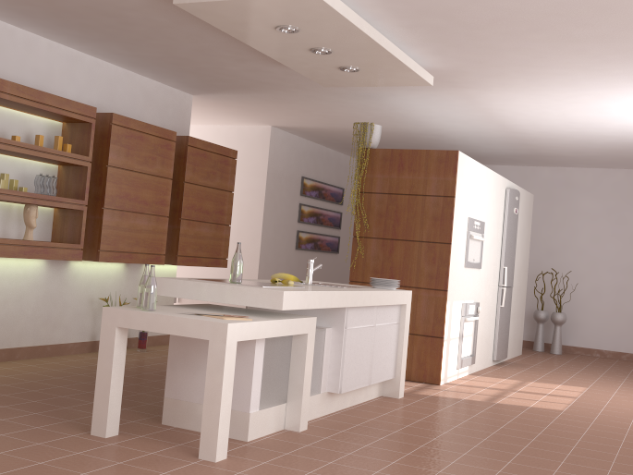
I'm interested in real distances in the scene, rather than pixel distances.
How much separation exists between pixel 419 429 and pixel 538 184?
7.04 meters

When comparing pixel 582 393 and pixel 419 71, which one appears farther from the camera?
pixel 582 393

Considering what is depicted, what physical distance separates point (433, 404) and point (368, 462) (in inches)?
78.7

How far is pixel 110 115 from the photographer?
652 cm

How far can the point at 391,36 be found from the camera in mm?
5460

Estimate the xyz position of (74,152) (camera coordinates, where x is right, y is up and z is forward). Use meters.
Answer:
(-1.89, 0.66, 6.35)

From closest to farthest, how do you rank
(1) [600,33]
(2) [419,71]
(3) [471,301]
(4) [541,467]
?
(4) [541,467]
(1) [600,33]
(2) [419,71]
(3) [471,301]

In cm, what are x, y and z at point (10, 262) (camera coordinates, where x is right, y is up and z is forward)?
(-230, -19, 612)

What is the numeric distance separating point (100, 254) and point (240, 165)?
11.8 feet

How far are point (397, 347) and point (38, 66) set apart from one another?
3474 mm

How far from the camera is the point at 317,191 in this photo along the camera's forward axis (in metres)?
11.0

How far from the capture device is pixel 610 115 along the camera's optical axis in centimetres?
746

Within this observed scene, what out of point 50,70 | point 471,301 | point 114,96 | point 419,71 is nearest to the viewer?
point 419,71

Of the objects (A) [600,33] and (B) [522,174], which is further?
(B) [522,174]

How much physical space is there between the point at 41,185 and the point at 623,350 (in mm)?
7908

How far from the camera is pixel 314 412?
5.04m

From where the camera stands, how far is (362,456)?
4.18 metres

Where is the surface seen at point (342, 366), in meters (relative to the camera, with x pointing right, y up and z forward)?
(0.16, -0.81, 5.16)

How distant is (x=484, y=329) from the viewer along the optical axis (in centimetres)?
835

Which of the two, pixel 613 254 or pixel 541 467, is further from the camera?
pixel 613 254

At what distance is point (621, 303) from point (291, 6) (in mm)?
7842

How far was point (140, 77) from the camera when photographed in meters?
7.39

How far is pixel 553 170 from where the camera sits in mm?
11282
